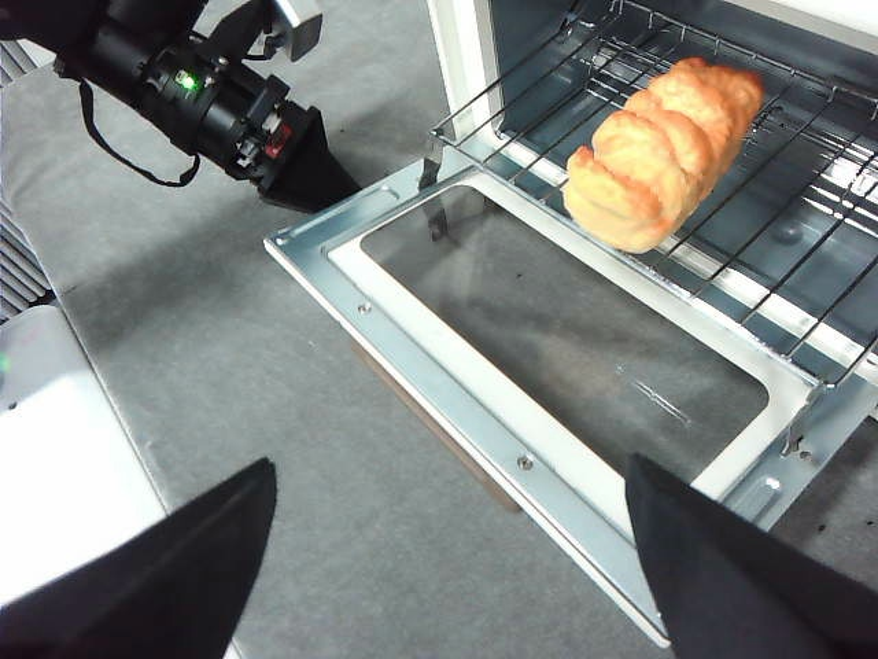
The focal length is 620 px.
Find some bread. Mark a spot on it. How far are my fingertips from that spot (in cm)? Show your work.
Where the fingertips would meet: pixel (454, 476), depth ≈ 12.3 cm
Bread: pixel (663, 151), depth ≈ 28.1 cm
Forward = object depth − fingertip depth = 28.1 − 12.3 = 15.8 cm
Right of the fingertips ≈ 9.6 cm
Down from the fingertips ≈ -10.9 cm
Distance = √(forward² + right² + down²) = √(15.8² + 9.6² + (-10.9)²) = 21.5 cm
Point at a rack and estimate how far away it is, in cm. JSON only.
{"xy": [778, 250], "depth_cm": 35.3}
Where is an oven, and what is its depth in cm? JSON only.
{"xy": [559, 353], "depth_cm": 36.9}
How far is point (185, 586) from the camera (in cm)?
8.8
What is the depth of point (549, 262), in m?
0.41
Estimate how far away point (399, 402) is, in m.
0.37
